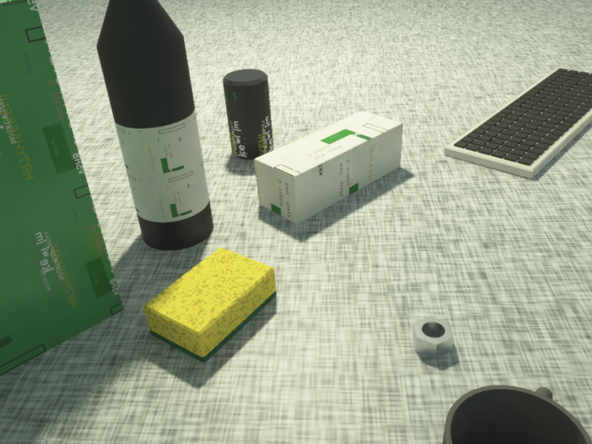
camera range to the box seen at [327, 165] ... 69 centimeters
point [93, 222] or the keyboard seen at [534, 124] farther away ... the keyboard seen at [534, 124]
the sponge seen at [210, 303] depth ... 52 centimeters
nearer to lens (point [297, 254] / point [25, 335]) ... point [25, 335]
